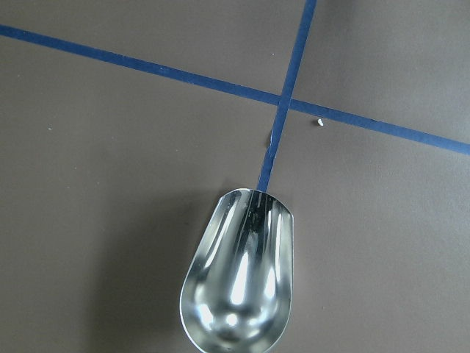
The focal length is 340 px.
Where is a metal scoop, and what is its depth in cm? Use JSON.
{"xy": [236, 298], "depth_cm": 31.1}
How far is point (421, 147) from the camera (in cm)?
33.4
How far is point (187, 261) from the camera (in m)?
0.336
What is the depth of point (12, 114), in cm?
33.0
